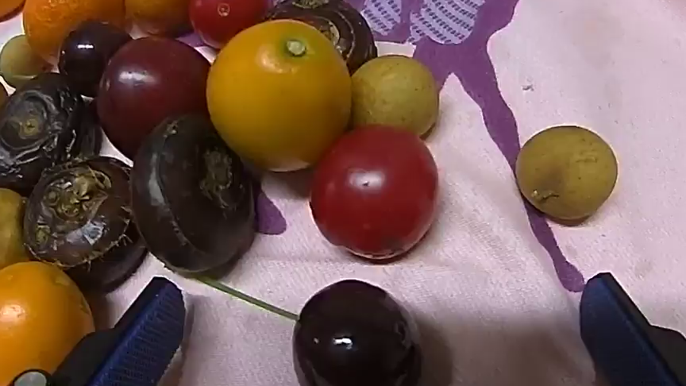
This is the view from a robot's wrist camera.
Q: To pick up the orange near (277,90), how wide is it across, in cm?
A: 3.4
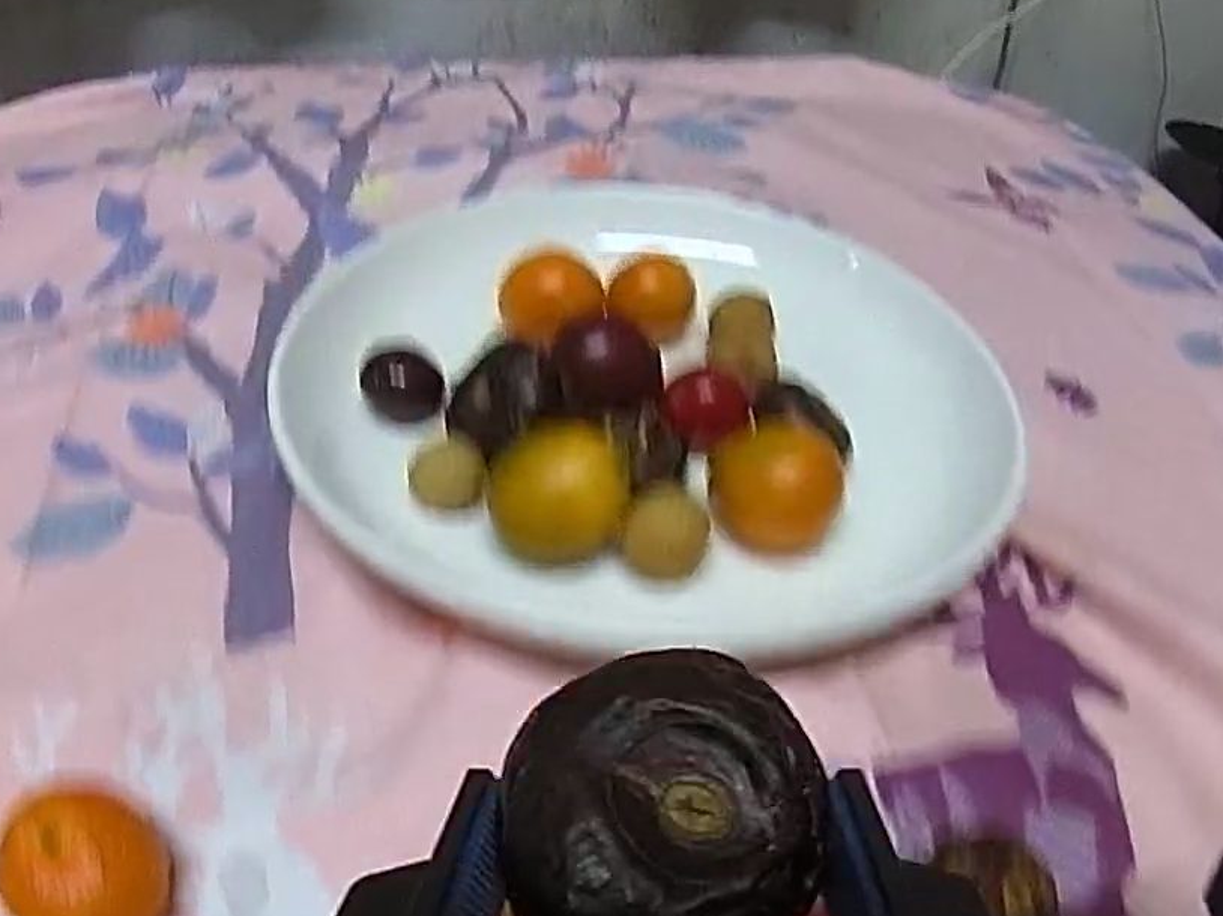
Q: To pick up the dark fruit near (610,364), how wide is it across, in cm?
A: 3.3
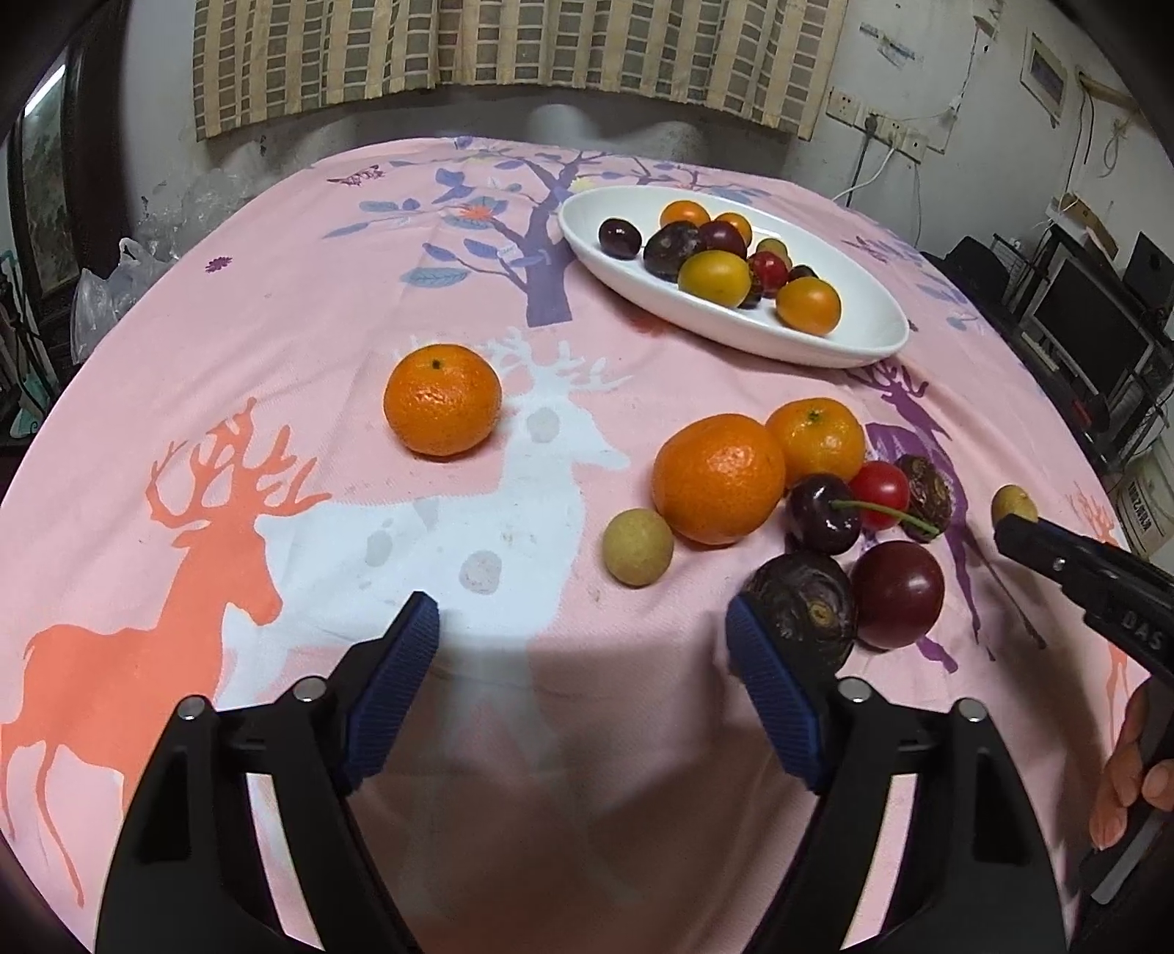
Q: To pick up the small yellow fruit near (637,538), how wide is it across, in cm?
A: 2.2
